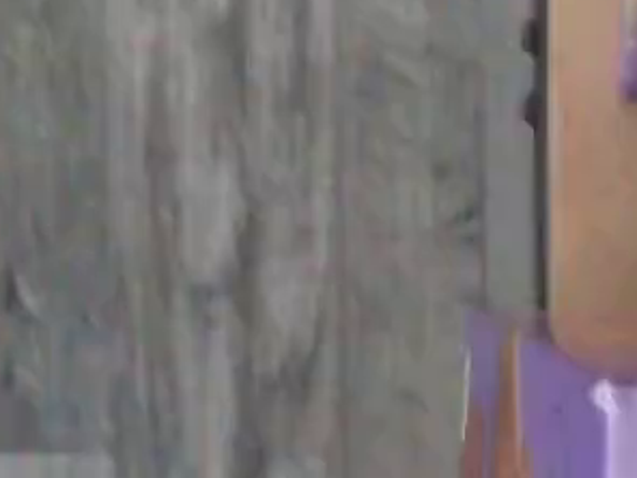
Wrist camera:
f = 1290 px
- the spot at 511,240 depth value (m): 0.427
- est. distance the spot at 328,442 to the spot at 168,298 (m): 0.071
- the spot at 33,52 camera range (m): 0.442
- depth reading for the spot at 59,328 (m): 0.435
